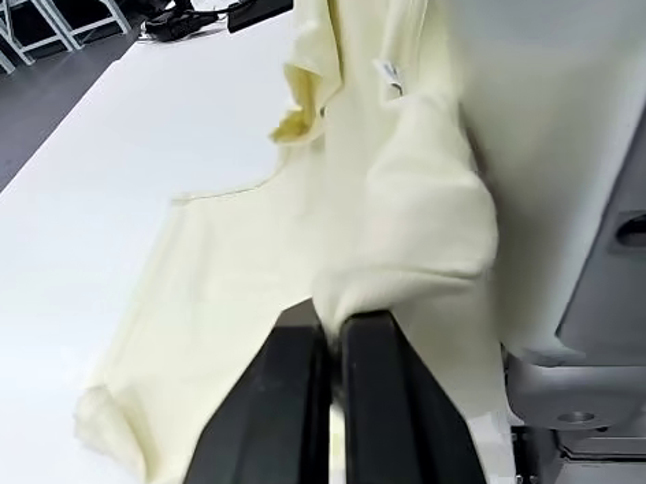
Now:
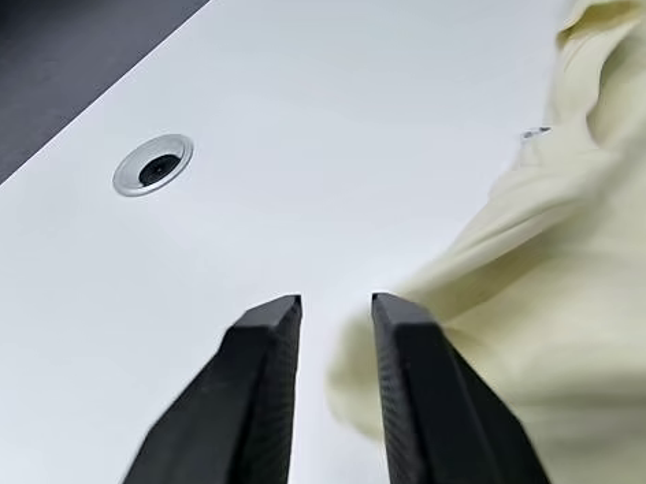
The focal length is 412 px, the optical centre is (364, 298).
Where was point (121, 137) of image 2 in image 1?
out of view
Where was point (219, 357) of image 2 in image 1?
on the gripper
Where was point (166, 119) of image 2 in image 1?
out of view
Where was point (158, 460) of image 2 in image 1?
on the gripper
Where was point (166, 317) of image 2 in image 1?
out of view
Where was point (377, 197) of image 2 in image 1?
[50, 357]
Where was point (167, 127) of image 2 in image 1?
out of view
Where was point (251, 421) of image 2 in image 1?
on the gripper
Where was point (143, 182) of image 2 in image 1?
out of view
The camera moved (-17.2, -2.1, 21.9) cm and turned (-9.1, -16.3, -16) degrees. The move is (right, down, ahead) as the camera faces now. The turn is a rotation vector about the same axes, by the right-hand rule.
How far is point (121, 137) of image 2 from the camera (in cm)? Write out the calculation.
Match in image 1: out of view, so can't triangulate
Depth ≈ 34.5 cm
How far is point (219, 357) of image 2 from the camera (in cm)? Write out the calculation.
Match in image 1: it moves with the camera, so can't triangulate
Depth ≈ 7.2 cm
